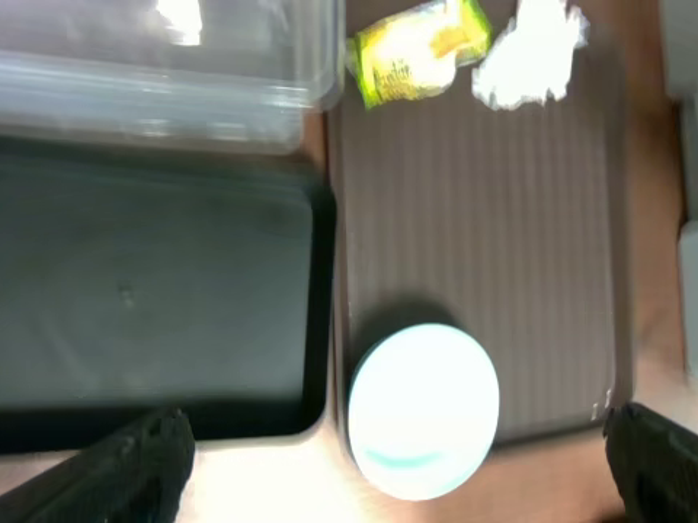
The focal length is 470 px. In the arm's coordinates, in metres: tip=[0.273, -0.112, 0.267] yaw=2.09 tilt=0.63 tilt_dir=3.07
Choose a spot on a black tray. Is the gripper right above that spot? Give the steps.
Black tray: at (128, 266)
Going straight down, the gripper lands at: (255, 325)
Offset right in the image ≈ -0.085 m
Offset up in the image ≈ 0.041 m
Image right, in the arm's axes = (cos(yaw), sin(yaw)) = (cos(2.09), sin(2.09)) = (-0.496, 0.868)
Image up, in the arm's axes = (-sin(yaw), cos(yaw)) = (-0.868, -0.496)
Move = offset right × image right + offset up × image up = -0.085 × (-0.496, 0.868) + 0.041 × (-0.868, -0.496) = (0.007, -0.094) m
New position = tip + move = (0.273, -0.112) + (0.007, -0.094) = (0.280, -0.206) m
Length of the move = √(0.007² + (-0.094)²) = 0.094 m
Lined up (within 0.02 m)? 0.094 ≥ 0.02, so no
